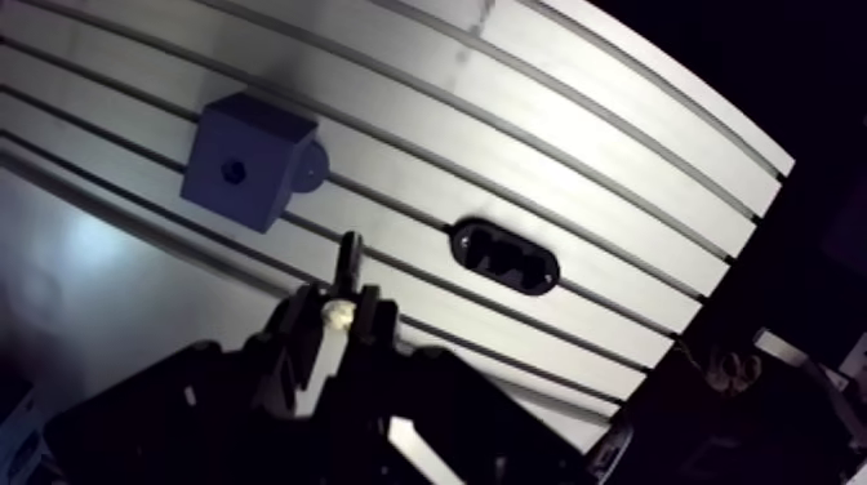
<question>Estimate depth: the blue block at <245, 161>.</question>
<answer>~13.1 inches</answer>
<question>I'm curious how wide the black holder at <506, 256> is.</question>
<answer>~1.8 inches</answer>
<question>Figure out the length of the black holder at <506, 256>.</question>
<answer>~4.2 inches</answer>
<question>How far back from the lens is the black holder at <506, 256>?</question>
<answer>~16.5 inches</answer>
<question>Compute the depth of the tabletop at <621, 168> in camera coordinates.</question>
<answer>~15.7 inches</answer>
